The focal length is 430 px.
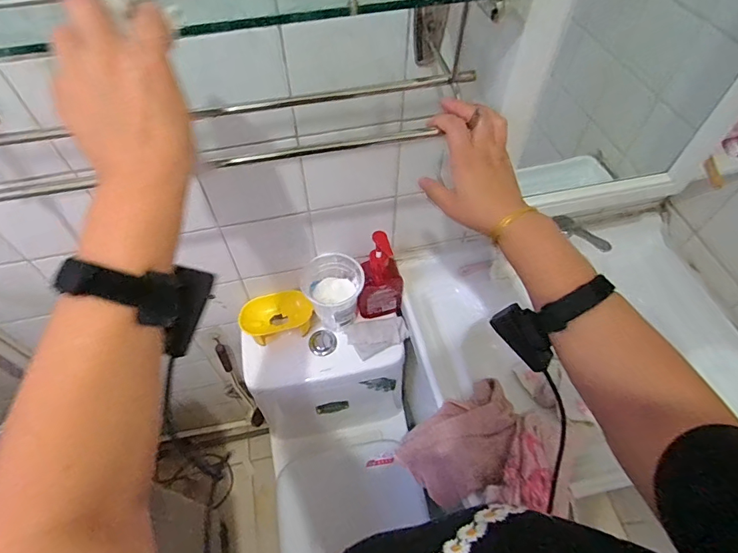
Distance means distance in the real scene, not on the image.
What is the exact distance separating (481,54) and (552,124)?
91.1 centimetres

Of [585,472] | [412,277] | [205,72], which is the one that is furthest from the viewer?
[412,277]

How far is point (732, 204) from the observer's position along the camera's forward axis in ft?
2.815

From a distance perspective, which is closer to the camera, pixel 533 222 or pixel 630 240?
pixel 533 222

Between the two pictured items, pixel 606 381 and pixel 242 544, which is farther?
pixel 242 544

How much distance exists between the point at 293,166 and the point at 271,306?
0.358 meters

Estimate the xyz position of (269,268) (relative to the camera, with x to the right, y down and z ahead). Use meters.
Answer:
(-0.197, -0.015, 0.844)

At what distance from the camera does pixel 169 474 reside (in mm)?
1453

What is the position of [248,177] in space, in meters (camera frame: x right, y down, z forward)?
(-0.190, -0.155, 0.670)

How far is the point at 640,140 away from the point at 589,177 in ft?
0.463

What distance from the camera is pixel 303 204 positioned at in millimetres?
727

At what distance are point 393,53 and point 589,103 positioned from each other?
804 millimetres

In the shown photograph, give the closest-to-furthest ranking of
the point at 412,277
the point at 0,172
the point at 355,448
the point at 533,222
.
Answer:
the point at 533,222, the point at 0,172, the point at 412,277, the point at 355,448

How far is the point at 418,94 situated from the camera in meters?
0.608

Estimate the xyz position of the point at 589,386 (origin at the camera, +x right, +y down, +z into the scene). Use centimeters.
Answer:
(20.5, 10.3, 41.4)

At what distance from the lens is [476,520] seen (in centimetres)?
31.5

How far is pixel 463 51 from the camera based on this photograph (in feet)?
1.808

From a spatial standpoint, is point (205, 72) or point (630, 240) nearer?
point (205, 72)

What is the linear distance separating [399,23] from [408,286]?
51.6 cm

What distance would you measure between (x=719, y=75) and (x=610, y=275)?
432 mm

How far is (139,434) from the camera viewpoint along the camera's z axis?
26.7cm

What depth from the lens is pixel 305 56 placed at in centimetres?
53.0

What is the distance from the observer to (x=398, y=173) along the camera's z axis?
2.412 ft
